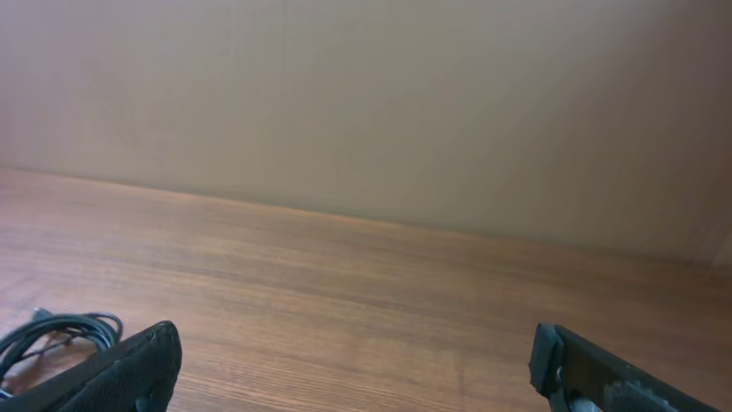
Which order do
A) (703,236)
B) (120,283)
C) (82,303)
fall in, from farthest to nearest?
(703,236)
(120,283)
(82,303)

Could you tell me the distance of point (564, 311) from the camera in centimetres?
44.9

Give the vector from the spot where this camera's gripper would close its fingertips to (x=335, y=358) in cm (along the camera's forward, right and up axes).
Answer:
(25.2, -2.5, -10.9)

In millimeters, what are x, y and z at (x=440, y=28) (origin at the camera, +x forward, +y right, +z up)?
(525, 112, 252)

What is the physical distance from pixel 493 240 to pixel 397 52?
33.6 cm

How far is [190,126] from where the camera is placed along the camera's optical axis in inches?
24.85

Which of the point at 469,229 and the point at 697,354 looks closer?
the point at 697,354

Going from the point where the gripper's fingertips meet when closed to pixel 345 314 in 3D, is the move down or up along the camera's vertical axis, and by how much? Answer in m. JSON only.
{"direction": "down", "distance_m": 0.085}

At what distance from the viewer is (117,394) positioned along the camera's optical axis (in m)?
0.071

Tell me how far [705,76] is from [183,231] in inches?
30.12

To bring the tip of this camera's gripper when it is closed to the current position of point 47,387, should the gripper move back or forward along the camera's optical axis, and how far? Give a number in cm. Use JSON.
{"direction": "back", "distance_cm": 3.4}

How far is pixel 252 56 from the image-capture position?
1.881ft

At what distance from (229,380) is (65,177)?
60.7cm

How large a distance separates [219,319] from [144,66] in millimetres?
458

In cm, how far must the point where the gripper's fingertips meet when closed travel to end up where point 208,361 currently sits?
29.2

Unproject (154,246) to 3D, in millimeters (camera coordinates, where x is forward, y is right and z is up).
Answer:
(496, -279, -56)

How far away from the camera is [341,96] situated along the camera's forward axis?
58.0cm

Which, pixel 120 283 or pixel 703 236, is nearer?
pixel 120 283

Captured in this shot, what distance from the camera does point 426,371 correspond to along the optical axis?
34.4 centimetres

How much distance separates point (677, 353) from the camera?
39.8 centimetres

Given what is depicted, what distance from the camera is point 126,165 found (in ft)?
2.218

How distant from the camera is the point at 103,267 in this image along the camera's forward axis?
44.2 centimetres

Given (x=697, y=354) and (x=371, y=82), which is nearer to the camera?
(x=697, y=354)

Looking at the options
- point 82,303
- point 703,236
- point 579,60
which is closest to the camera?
point 82,303

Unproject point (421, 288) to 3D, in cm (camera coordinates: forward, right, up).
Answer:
(46.5, 7.4, -10.5)

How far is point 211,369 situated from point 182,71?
479 mm

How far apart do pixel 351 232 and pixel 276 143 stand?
0.197m
